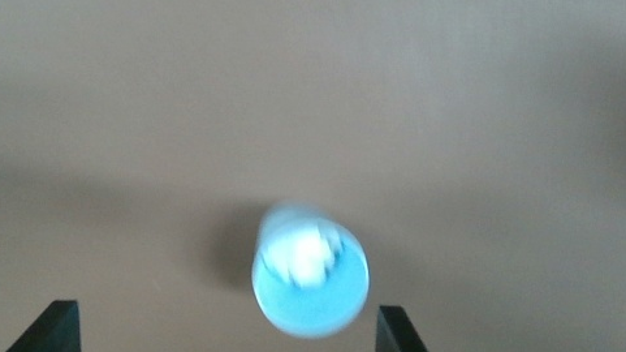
What side-to-side motion aligns the claw with the light-blue cup? -> I'd say 5 centimeters to the right.
Let me know the depth of the light-blue cup. -> Roughly 38 centimeters from the viewpoint.
